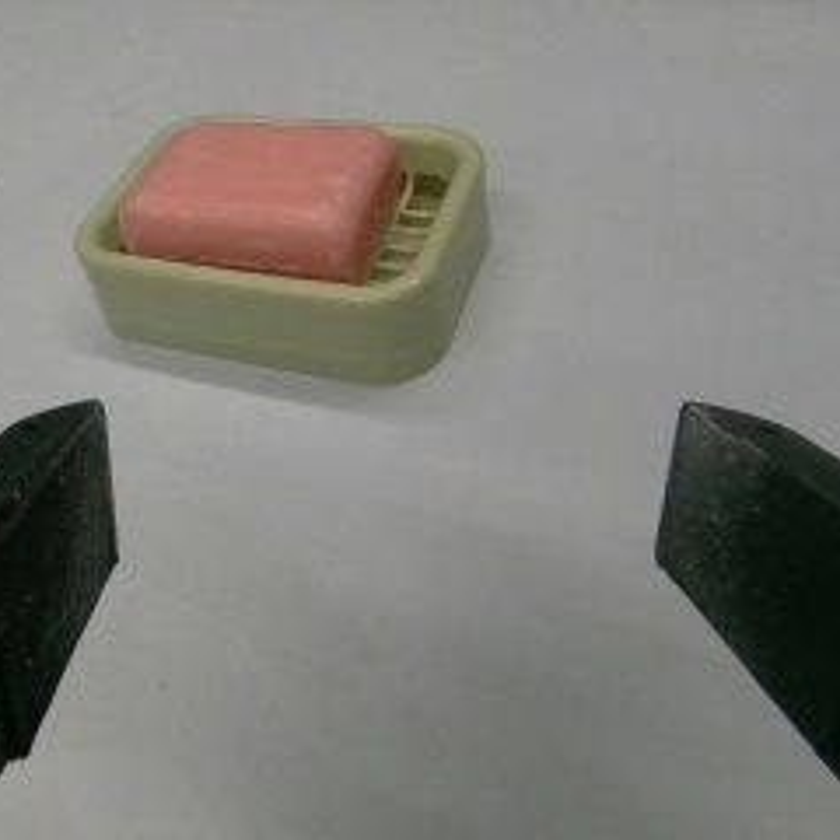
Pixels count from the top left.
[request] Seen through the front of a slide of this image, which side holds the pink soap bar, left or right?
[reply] left
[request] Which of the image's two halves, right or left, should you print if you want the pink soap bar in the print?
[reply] left
